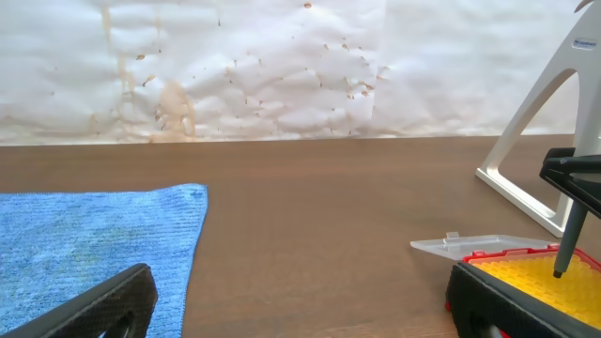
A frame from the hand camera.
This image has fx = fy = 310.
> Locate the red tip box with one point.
x=531, y=276
